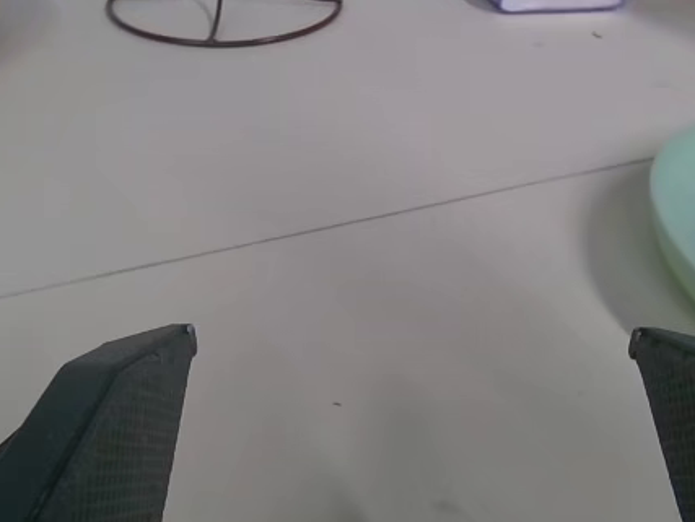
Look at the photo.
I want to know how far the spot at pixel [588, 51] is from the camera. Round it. Around 0.41 m.
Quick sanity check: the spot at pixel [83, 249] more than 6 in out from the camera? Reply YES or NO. YES.
